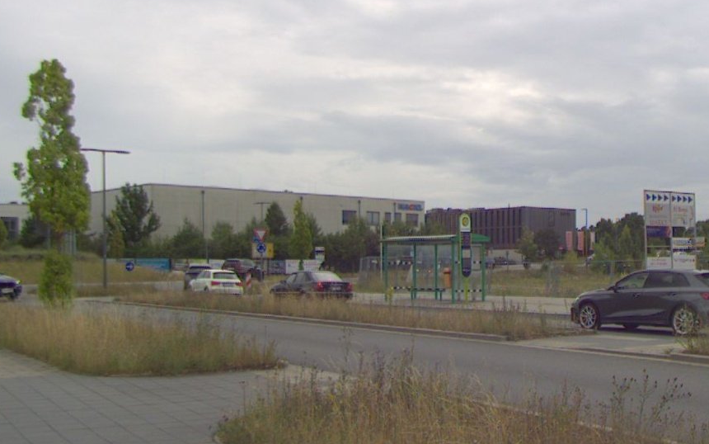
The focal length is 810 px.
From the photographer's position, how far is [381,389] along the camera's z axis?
9.12 meters

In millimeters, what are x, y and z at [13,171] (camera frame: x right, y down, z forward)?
(-7615, -1054, 19803)

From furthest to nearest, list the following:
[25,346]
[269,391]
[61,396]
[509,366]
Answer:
[25,346] → [509,366] → [61,396] → [269,391]

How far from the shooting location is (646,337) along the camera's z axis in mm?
13710

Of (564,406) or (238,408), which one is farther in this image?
(238,408)

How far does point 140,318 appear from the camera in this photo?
1772cm

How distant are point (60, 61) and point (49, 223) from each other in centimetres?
365

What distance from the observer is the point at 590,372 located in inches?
425

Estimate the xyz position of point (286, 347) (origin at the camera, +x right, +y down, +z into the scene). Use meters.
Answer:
(-1.20, 2.22, 15.09)

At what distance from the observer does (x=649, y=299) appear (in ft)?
56.4

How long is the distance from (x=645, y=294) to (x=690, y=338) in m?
5.09

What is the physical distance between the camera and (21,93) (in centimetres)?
1943

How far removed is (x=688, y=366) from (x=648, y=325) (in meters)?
7.06

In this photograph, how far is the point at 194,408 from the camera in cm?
902

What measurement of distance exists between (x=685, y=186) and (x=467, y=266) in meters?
9.44

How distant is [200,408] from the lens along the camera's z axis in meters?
9.02

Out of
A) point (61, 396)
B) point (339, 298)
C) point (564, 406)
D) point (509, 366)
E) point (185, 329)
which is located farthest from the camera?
point (339, 298)

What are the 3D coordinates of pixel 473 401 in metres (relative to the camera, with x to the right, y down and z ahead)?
(1.23, 1.77, 8.17)

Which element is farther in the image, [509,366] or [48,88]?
[48,88]

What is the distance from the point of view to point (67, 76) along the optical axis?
2003 centimetres

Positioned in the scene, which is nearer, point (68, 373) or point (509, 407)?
point (509, 407)

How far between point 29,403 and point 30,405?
0.79ft

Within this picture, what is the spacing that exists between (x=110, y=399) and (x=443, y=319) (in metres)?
9.39
